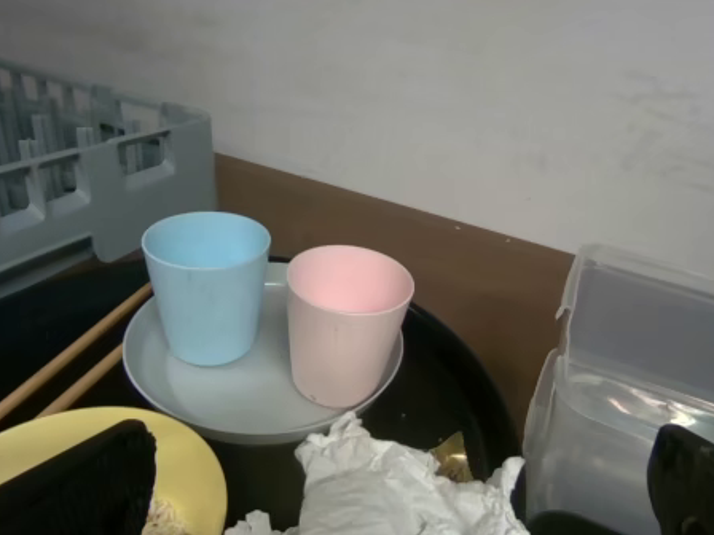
Operator: What distance separates the point at (324, 70) from the camera in cm? Just the number.
Robot: 63.4
Operator: I want to know how far the point at (557, 338) is from the camera. Use cm. Just the number.
Robot: 44.1
Operator: Please compare the point at (469, 419) and the point at (172, 61) and say which is nearer to the camera.
Robot: point at (469, 419)
Operator: Checking: how far is the point at (617, 266) from my camera right now in cm? Just the number.
Robot: 34.8
Operator: Checking: how far is the point at (200, 472) from my camera right now in cm? Just the number.
Robot: 24.2
Operator: Give me the depth of the point at (596, 260). Use cm. Just the number.
Robot: 34.8
Operator: Find the real distance, not the image one, between the point at (172, 61) and the point at (617, 266). Use cm. Just the number.
Robot: 63.9
